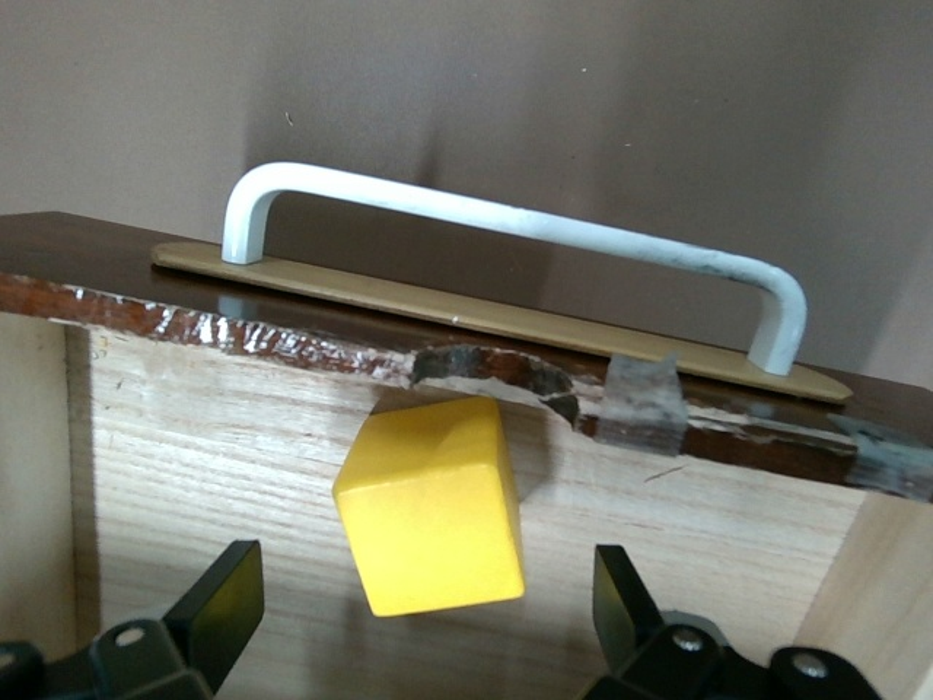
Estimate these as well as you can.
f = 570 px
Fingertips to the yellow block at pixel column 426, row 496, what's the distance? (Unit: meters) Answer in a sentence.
Distance from the claw tips to the yellow block at pixel column 426, row 496 is estimated at 0.019 m.
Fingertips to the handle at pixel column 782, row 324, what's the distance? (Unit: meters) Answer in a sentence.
Distance from the claw tips to the handle at pixel column 782, row 324 is estimated at 0.120 m.
